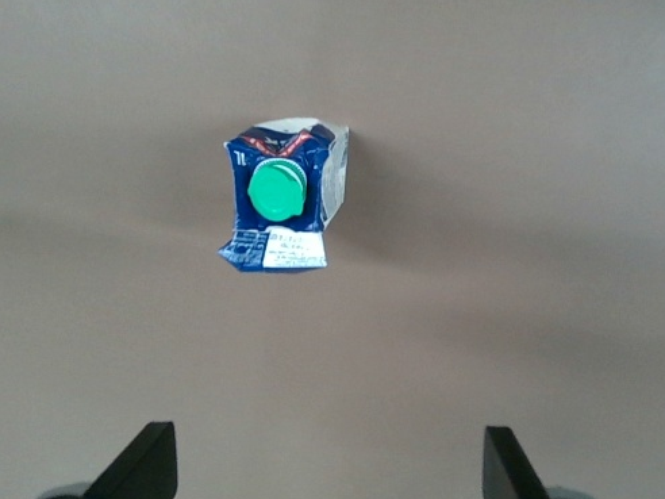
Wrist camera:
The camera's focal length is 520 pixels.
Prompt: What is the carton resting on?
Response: The carton is on a plain, flat surface.

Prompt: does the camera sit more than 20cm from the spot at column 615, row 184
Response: Yes

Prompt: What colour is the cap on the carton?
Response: The cap is green.

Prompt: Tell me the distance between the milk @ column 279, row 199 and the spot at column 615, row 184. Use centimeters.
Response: 34.2cm

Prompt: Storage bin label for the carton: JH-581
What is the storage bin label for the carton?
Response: The storage bin label for the carton is JH-581.

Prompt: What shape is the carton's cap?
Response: Round

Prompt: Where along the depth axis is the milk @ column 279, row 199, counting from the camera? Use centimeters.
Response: 30.1cm

